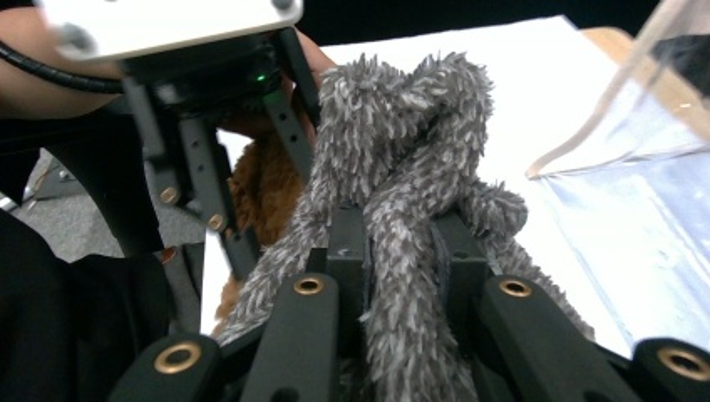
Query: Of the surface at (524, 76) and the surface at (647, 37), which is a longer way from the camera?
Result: the surface at (524, 76)
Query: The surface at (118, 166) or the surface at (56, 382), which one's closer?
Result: the surface at (56, 382)
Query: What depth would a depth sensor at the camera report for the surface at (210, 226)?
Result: 15.2 centimeters
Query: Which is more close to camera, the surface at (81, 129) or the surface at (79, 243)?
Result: the surface at (81, 129)
